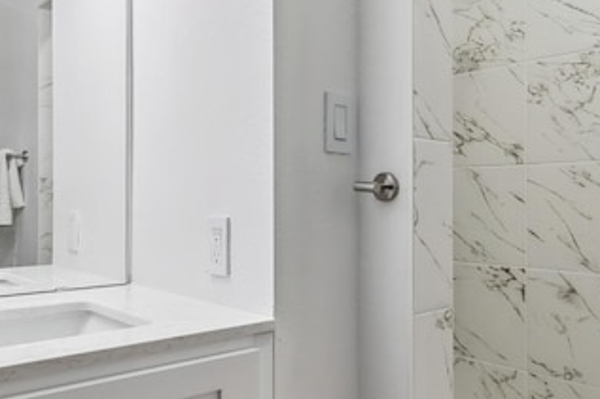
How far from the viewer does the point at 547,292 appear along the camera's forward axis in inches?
72.7

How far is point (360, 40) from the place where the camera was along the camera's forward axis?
47.2 inches

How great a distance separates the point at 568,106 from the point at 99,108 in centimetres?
137

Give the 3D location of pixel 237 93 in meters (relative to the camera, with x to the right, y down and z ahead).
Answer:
(-0.12, -0.20, 1.14)

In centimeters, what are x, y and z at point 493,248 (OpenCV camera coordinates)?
(66, 17, 199)

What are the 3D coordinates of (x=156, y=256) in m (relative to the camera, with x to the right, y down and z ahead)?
(-0.34, 0.14, 1.38)

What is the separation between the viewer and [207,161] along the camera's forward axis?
1.22m

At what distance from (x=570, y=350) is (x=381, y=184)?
3.55 ft

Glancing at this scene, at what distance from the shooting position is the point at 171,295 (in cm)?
130

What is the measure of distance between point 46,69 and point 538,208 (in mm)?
1491

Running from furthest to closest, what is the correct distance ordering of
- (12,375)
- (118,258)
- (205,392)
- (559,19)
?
1. (559,19)
2. (118,258)
3. (205,392)
4. (12,375)

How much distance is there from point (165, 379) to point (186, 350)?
0.06 metres

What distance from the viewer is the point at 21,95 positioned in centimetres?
142

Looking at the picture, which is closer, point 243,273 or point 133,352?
point 133,352

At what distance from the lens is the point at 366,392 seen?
116 cm

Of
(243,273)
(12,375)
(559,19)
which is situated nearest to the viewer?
(12,375)

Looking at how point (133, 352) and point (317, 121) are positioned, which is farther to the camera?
point (317, 121)

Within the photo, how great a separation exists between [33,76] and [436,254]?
1044 mm

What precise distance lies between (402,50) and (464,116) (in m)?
1.04

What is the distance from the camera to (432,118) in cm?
114

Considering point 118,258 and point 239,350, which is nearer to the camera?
point 239,350

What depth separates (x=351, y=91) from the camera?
3.88 ft

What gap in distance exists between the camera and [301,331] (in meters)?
1.08
